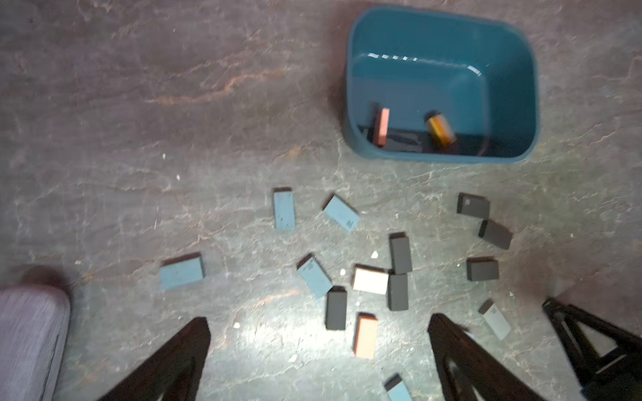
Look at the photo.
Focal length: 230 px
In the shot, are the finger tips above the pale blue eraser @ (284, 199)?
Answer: no
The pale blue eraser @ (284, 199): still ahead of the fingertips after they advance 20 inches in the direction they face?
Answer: no
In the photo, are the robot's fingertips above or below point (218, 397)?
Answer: above
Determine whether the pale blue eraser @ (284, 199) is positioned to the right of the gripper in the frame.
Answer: no
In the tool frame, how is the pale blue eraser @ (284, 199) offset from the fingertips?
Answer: left 1.7 inches, then down 1.6 inches, then forward 7.4 inches
